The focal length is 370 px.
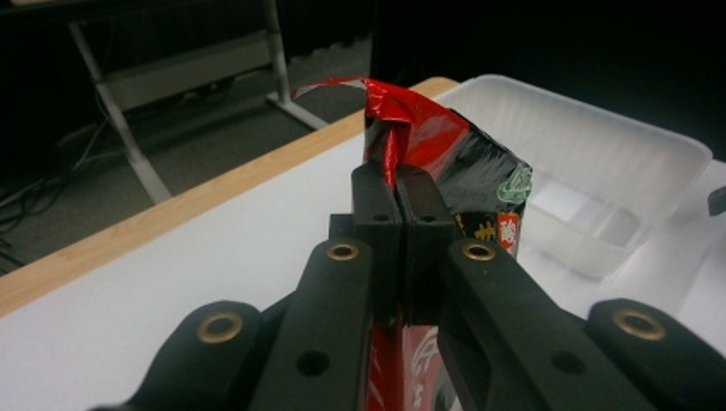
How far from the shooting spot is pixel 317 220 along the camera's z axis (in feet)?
1.322

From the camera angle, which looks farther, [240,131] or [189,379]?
[240,131]

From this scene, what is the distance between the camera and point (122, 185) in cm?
149.7

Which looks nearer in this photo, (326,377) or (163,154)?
(326,377)

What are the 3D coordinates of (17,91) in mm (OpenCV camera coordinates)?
(-1232, -408, 1319)

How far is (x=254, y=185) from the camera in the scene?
0.466 m

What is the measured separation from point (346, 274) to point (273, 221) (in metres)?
0.344

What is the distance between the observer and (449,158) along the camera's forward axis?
5.37 inches

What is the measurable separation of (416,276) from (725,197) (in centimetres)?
41.7

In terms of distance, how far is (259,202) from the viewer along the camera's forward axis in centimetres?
42.5

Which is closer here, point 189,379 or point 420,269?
point 189,379

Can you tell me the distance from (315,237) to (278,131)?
153.2 centimetres

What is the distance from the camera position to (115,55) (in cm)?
156.9

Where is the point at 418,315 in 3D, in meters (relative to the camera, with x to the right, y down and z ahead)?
(0.013, 0.026, 0.088)

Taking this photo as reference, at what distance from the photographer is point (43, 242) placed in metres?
1.271

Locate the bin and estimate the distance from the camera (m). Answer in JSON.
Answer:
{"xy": [589, 163], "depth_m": 0.415}

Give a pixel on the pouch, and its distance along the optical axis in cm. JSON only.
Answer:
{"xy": [480, 182], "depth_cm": 14.3}

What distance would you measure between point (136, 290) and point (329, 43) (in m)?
2.437

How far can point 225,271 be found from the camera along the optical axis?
35.0 centimetres
